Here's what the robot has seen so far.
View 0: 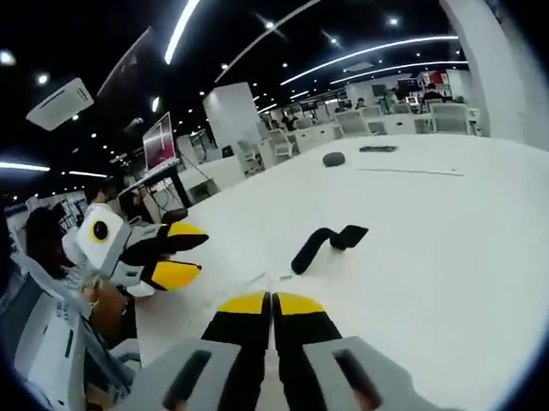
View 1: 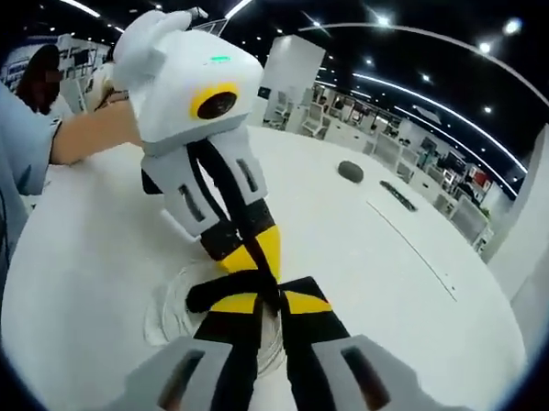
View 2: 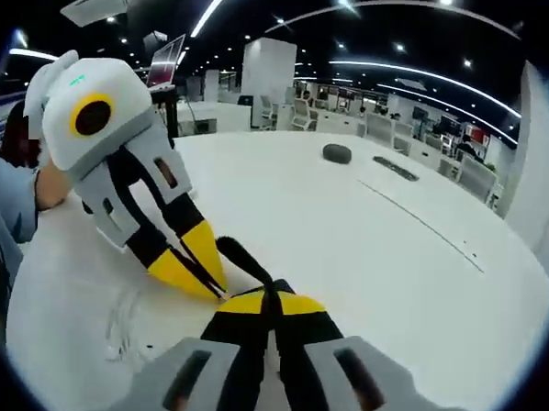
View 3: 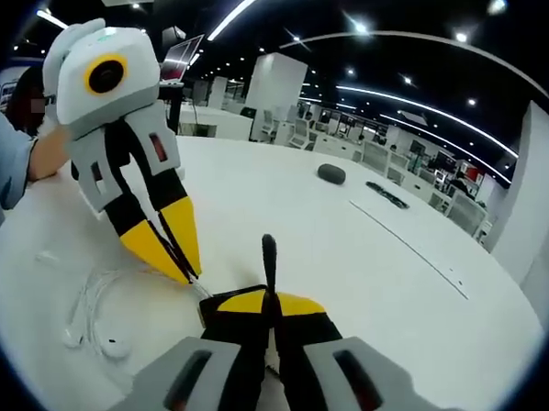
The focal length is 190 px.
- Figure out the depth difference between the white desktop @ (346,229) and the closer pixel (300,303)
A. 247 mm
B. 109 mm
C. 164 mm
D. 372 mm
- C.
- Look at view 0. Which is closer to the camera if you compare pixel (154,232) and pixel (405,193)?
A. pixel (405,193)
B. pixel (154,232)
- B.
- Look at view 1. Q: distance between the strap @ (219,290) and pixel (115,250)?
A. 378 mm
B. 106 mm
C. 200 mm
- B.
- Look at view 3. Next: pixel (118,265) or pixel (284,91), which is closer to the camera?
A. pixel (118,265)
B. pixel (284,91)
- A.
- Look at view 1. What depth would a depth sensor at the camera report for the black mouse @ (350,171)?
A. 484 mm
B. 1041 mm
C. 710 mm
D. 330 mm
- A.
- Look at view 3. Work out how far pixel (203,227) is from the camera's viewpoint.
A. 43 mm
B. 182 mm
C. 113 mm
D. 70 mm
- B.
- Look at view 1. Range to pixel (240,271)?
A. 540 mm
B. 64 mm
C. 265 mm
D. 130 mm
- D.
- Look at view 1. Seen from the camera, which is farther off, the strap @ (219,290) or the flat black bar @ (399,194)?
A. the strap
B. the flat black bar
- B.
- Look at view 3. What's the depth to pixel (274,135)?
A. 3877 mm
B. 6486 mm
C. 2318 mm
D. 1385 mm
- A.
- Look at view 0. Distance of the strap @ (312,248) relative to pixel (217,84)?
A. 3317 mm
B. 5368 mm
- B.
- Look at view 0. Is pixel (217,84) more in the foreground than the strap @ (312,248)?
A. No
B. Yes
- A.
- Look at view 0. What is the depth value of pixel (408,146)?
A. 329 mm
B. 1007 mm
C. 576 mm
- C.
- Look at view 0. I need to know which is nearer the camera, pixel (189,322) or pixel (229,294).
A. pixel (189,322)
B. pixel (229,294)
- A.
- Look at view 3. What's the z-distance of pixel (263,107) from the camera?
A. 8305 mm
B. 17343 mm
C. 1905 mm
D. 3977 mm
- D.
